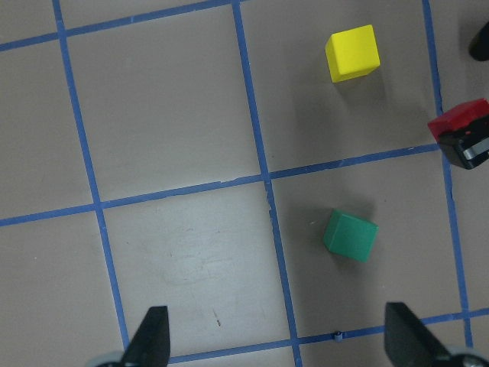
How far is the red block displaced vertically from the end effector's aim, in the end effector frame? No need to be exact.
Jog 11 centimetres up.
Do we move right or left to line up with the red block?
Easy: right.
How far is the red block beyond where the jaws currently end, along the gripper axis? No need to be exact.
Around 24 centimetres to go.
